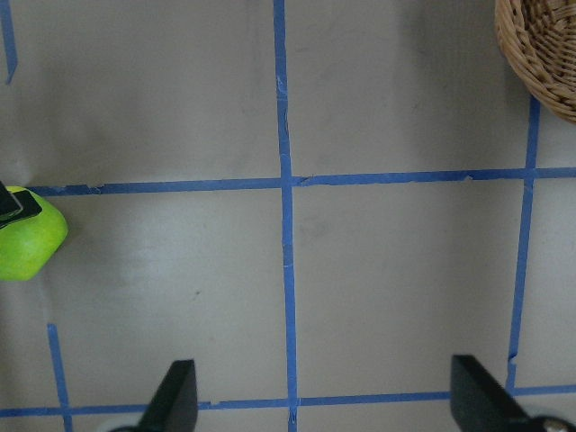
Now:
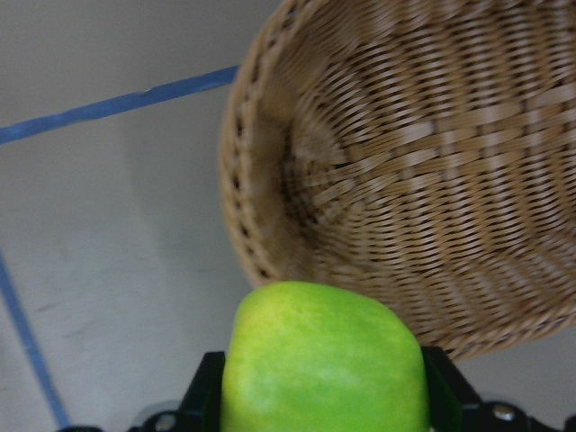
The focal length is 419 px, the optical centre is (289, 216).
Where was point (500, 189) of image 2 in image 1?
out of view
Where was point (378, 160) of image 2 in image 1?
out of view
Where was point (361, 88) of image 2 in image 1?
out of view
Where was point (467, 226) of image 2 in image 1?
out of view
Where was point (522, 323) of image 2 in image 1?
out of view
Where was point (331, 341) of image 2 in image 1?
out of view
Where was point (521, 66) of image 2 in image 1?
out of view
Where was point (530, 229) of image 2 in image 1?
out of view
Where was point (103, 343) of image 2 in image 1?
[333, 89]
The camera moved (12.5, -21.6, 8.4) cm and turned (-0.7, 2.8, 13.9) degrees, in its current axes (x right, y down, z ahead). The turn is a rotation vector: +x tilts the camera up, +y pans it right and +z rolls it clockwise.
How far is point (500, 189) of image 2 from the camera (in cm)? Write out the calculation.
In image 1: out of view, so can't triangulate
Depth by eye ≈ 29.8 cm
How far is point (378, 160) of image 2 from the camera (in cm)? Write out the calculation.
In image 1: out of view, so can't triangulate
Depth by eye ≈ 28.7 cm
